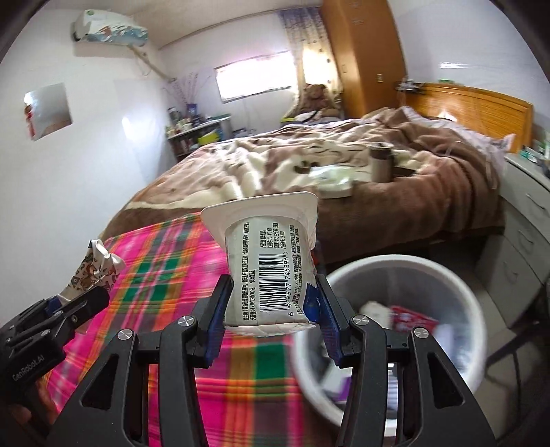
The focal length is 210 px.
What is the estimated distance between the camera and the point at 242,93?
2.23 m

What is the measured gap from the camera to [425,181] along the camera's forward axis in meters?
0.51

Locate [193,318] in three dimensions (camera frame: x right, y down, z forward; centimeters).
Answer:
(-3.1, 3.6, 7.6)

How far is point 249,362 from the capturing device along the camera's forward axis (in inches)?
7.67

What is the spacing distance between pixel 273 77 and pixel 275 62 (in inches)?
8.23

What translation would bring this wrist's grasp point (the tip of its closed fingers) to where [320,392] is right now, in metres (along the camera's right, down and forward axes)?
(0.046, 0.117, 0.022)

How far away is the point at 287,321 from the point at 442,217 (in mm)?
676

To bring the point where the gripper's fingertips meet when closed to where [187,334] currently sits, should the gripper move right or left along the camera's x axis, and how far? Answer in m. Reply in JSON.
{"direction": "left", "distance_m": 0.032}

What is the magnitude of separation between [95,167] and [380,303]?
181.0 cm

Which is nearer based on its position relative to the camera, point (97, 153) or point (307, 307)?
point (307, 307)

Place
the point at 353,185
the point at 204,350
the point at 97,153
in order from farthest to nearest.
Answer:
the point at 97,153 > the point at 353,185 > the point at 204,350

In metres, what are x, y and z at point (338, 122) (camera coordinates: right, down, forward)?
(0.556, -0.863, 1.509)

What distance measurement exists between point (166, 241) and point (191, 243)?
0.08 meters

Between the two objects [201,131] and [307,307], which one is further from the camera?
[201,131]

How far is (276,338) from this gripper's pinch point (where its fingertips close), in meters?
0.12

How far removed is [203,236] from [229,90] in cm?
250.7

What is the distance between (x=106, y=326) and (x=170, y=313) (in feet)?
0.48

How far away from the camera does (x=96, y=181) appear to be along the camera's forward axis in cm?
116.4

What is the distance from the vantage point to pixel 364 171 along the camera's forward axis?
69.0 cm

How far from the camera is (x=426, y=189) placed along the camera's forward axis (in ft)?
1.64

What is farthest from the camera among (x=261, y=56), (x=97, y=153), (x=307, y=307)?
(x=261, y=56)

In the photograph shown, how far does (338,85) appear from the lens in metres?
1.95

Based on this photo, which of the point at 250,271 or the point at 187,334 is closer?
the point at 187,334

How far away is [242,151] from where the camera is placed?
1.12 metres

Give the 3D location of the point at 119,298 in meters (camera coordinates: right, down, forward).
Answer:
(-0.286, 0.133, 0.313)

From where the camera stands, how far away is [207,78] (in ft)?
6.86

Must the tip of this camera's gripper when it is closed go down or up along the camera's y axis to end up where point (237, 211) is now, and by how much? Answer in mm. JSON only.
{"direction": "up", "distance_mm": 45}
